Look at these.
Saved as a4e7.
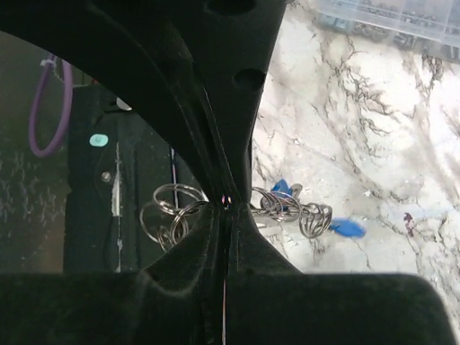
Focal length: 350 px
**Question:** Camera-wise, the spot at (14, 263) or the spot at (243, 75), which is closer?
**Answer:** Between the spot at (14, 263) and the spot at (243, 75), the one closer to the camera is the spot at (243, 75).

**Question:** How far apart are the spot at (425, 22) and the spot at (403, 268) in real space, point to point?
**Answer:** A string stretched from the spot at (425, 22) to the spot at (403, 268) would measure 28.0 cm.

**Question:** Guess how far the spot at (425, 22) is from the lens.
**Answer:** The spot at (425, 22) appears at a camera distance of 39.4 cm.

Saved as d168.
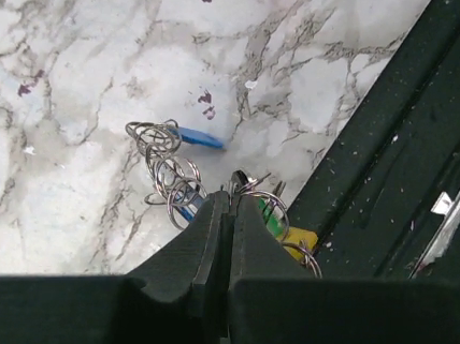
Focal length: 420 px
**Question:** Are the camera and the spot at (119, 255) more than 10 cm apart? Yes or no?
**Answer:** yes

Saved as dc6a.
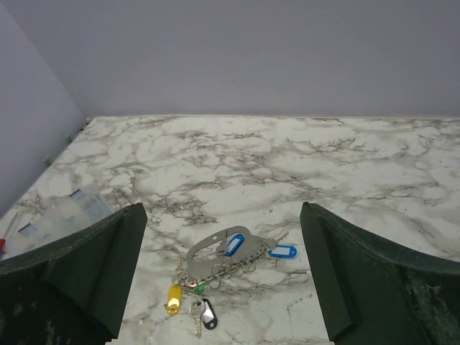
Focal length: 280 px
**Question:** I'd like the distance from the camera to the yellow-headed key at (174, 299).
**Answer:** The image puts the yellow-headed key at (174, 299) at a depth of 45.4 cm.

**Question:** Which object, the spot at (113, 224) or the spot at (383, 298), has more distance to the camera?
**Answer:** From the camera's viewpoint, the farther of the spot at (113, 224) and the spot at (383, 298) is the spot at (113, 224).

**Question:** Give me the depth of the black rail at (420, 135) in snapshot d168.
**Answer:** The black rail at (420, 135) in snapshot d168 has a depth from the camera of 28.9 cm.

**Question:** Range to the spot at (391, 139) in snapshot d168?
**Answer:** The camera is separated from the spot at (391, 139) in snapshot d168 by 29.1 cm.

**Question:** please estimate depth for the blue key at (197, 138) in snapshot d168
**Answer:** The blue key at (197, 138) in snapshot d168 appears at a camera distance of 29.6 cm.

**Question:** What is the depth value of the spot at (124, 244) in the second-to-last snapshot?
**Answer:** From the look of it, the spot at (124, 244) in the second-to-last snapshot is 29.6 cm from the camera.

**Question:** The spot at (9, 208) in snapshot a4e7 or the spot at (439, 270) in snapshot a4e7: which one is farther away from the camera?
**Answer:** Of the two, the spot at (9, 208) in snapshot a4e7 and the spot at (439, 270) in snapshot a4e7, the farther is the spot at (9, 208) in snapshot a4e7.

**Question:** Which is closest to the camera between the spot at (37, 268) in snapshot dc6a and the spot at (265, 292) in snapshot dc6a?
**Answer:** Of the spot at (37, 268) in snapshot dc6a and the spot at (265, 292) in snapshot dc6a, the shallower in depth is the spot at (37, 268) in snapshot dc6a.

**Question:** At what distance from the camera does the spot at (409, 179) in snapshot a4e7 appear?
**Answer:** The spot at (409, 179) in snapshot a4e7 appears at a camera distance of 36.6 cm.

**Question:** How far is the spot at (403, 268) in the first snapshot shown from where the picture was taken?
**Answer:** Measured from the camera, the spot at (403, 268) in the first snapshot shown is 33.6 cm away.

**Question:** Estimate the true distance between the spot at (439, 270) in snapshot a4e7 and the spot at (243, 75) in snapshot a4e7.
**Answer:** From the spot at (439, 270) in snapshot a4e7 to the spot at (243, 75) in snapshot a4e7 it is 33.6 cm.

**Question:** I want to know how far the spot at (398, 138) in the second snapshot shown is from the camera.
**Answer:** Relative to the camera, the spot at (398, 138) in the second snapshot shown sits at a depth of 29.1 cm.

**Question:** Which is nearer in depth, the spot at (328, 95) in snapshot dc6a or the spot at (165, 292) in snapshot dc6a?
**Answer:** Between the spot at (328, 95) in snapshot dc6a and the spot at (165, 292) in snapshot dc6a, the lens is nearest to the spot at (165, 292) in snapshot dc6a.

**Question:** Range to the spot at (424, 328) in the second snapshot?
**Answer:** The spot at (424, 328) in the second snapshot has a depth from the camera of 3.2 cm.

